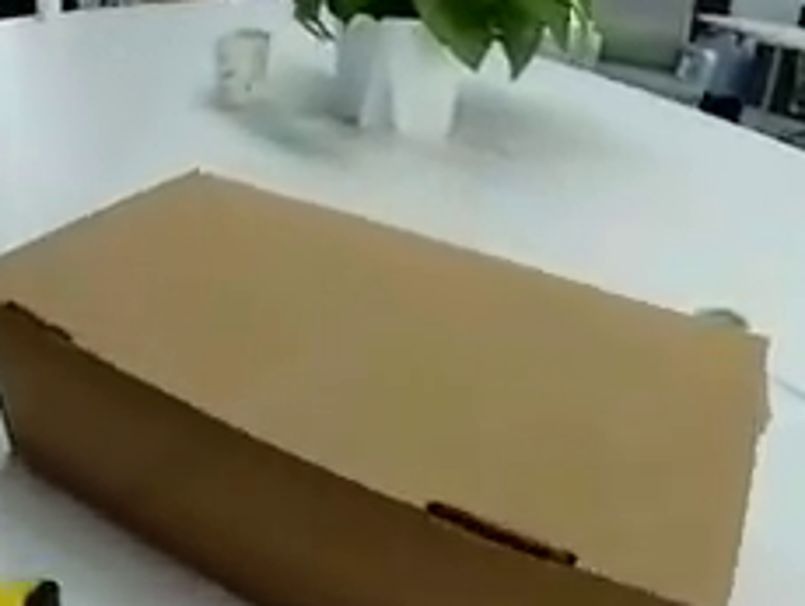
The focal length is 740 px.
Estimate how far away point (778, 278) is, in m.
0.561
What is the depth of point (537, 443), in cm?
21.1
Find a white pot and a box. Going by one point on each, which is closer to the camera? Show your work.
White pot: pixel (397, 68), depth ~ 75.6 cm
Box: pixel (460, 460), depth ~ 20.0 cm
Comparison: 20.0 < 75.6
Answer: box
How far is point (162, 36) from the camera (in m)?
1.215
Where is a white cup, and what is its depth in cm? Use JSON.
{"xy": [239, 57], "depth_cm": 82.2}
